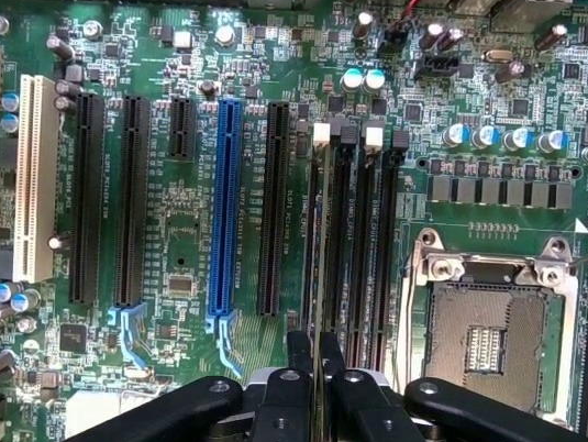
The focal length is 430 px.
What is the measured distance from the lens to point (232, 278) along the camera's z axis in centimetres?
18.7

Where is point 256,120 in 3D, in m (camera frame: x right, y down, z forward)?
(-0.016, -0.044, 0.188)

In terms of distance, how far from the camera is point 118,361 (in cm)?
19.1

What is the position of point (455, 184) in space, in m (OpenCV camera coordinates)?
(0.068, -0.016, 0.186)

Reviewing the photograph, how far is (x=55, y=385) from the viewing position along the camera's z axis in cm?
18.9

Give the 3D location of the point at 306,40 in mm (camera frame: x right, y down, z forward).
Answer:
(5, -78, 188)

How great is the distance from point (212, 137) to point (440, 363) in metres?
0.140

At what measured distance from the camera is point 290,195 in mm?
189

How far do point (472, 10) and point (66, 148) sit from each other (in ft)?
0.604

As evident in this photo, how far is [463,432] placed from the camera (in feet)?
0.315

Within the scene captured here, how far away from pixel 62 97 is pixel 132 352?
110 millimetres

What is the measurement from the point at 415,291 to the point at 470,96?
8.8 cm

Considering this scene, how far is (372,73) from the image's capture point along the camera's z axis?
179 mm

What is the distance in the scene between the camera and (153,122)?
0.616 feet

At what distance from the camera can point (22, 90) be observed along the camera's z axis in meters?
0.171

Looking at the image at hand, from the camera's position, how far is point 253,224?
0.189 meters

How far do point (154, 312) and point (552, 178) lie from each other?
18.4 centimetres

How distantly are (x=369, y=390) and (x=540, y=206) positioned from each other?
0.125m
